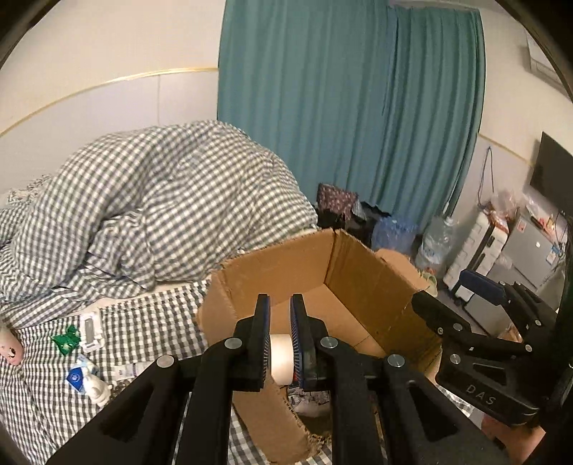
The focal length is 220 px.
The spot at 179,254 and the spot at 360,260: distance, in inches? 13.4 inches
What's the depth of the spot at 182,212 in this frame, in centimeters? 39.8 centimeters
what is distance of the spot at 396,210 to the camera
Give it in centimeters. 201.7 centimeters
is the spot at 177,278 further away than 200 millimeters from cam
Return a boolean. true
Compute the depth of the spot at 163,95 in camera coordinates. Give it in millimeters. 844 millimeters
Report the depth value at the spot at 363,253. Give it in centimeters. 35.6 centimeters
